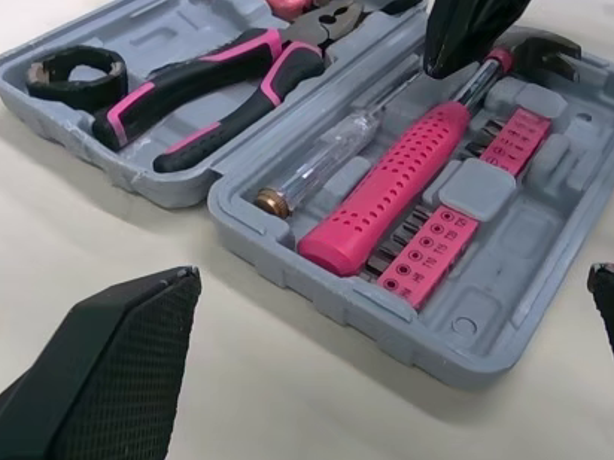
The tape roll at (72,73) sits 26.9 centimeters from the camera.
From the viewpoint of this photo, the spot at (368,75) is 26.6 centimeters away.
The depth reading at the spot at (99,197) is 22.9 centimeters.
